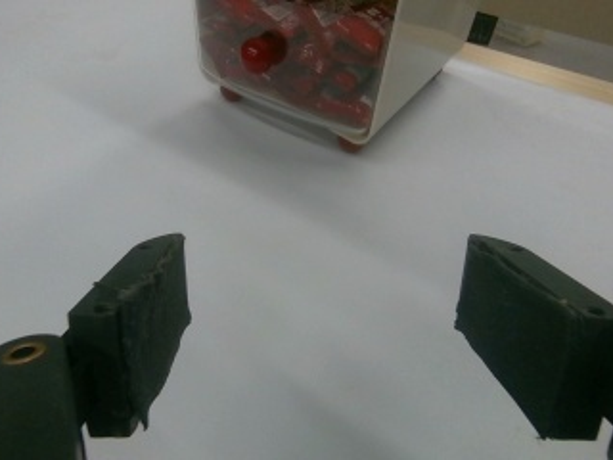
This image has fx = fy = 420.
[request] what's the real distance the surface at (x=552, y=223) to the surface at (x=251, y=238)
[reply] ~16 cm
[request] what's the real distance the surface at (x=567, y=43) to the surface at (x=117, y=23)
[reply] ~232 cm
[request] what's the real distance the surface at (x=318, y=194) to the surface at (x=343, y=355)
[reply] ~9 cm
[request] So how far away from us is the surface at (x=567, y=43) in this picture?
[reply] ~205 cm
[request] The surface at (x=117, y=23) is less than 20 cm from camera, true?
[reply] no
